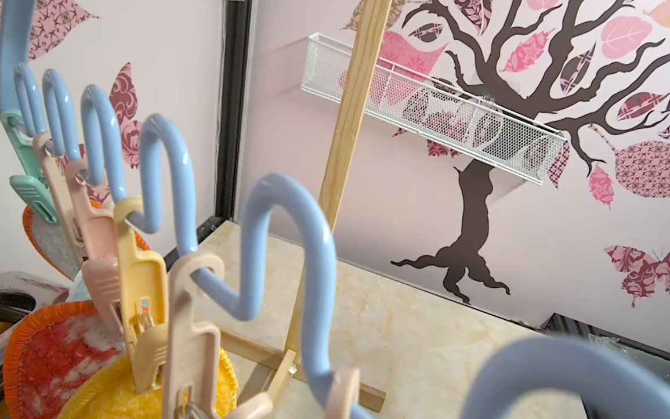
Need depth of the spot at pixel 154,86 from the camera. Depth: 23.3 in.
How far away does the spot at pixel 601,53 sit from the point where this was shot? Approximately 23.1 in.
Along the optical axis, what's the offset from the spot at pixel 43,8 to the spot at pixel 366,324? Estimated 9.4 in.
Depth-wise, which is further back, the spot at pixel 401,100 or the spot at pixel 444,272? The spot at pixel 444,272 is the farther one.
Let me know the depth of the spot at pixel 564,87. Its depth is about 24.4 in.
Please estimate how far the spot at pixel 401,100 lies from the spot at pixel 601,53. roughly 12.6 in
